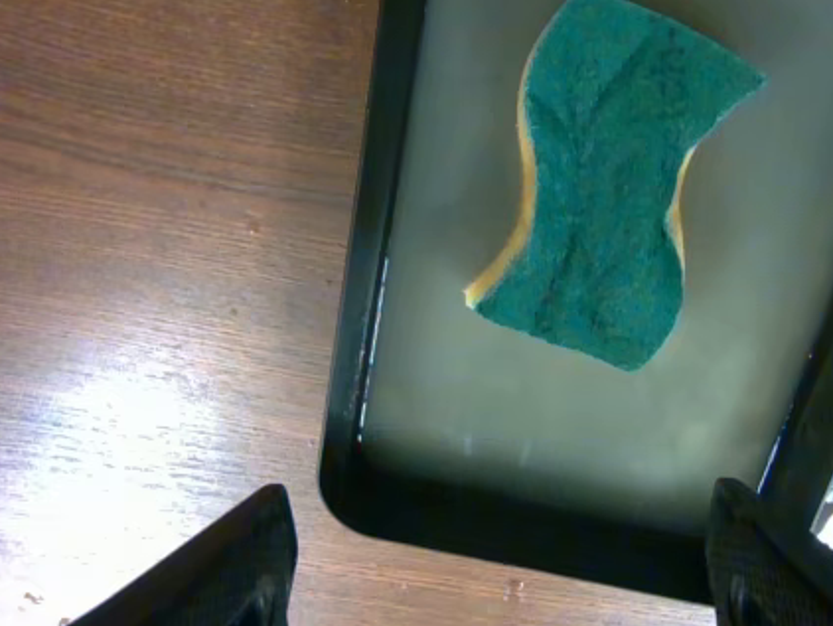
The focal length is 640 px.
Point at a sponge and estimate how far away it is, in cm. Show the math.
Position in the image: (632, 83)
Endpoints: (546, 341), (664, 18)
Apparent size = √((664 - 546)² + (341 - 18)²) = 344 px
Real size ≈ 11.3 cm
Depth = focal length × real size / apparent size = 640 × 11.3 / 344 = 21.0 cm
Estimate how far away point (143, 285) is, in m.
0.27
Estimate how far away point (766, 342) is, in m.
0.26
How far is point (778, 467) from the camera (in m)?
0.27
